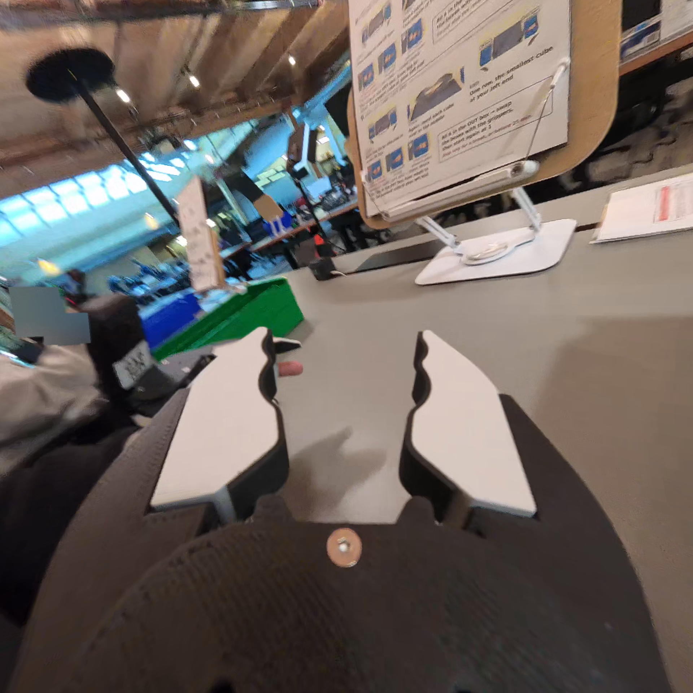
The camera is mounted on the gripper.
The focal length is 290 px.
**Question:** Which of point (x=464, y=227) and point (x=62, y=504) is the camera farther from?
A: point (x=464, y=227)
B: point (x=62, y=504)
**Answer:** A

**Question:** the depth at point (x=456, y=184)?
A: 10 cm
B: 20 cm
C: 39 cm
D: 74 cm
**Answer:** C

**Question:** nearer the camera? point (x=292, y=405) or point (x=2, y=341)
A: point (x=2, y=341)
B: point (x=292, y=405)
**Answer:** B

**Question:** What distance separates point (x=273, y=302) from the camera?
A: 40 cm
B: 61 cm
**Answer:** B

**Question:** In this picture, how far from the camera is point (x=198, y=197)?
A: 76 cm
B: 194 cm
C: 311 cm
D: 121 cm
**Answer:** D

